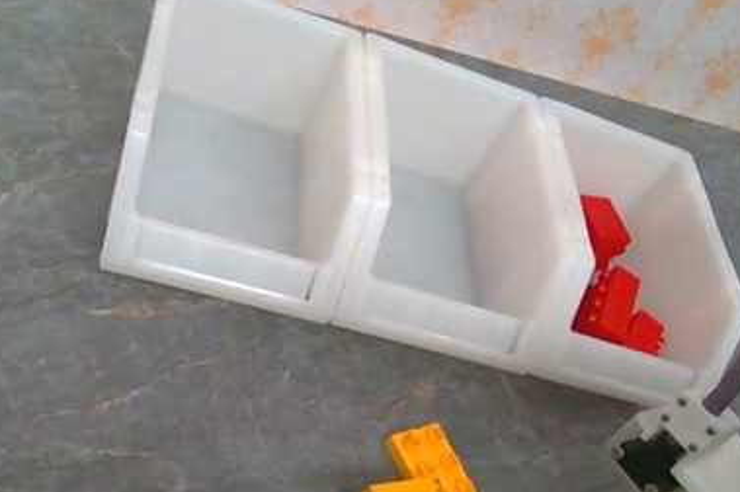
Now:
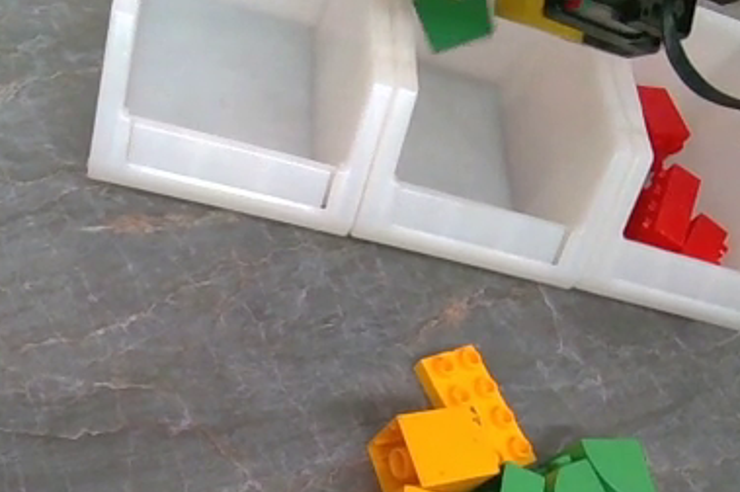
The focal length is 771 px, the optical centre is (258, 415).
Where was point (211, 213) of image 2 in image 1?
[206, 300]
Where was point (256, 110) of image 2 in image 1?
[247, 209]
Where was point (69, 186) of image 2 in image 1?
[79, 273]
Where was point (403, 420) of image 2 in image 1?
[375, 489]
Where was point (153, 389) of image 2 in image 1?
[152, 457]
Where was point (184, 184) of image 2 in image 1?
[184, 276]
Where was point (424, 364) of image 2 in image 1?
[395, 439]
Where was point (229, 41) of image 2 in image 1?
[224, 148]
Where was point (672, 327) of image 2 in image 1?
[618, 409]
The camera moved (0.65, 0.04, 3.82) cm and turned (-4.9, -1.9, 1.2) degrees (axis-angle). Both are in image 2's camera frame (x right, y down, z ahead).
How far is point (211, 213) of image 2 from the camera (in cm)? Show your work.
Same point in image 1: (206, 300)
Lens distortion: small
Corrected for the turn = (206, 300) rotated by (4.9, 1.9, -1.2) degrees = (228, 233)
Parallax in y = 233 − 213 = 20 px
Pixels from centre = 233 − 415 = -182 px
Depth = (focal length × move down − pixels from centre × move ahead) / parallax = (771 × 0.04 − (-182) × 3.82) / 20 = (30.84 − (-695.24)) / 20 = 726.08 / 20 = 36.3 cm
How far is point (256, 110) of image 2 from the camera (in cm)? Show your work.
Same point in image 1: (247, 209)
Lens distortion: small
Corrected for the turn = (247, 209) rotated by (4.9, 1.9, -1.2) degrees = (267, 137)
Parallax in y = 137 − 110 = 27 px
Pixels from centre = 137 − 415 = -278 px
Depth = (focal length × move down − pixels from centre × move ahead) / parallax = (771 × 0.04 − (-278) × 3.82) / 27 = (30.84 − (-1061.96)) / 27 = 1092.8 / 27 = 40.5 cm
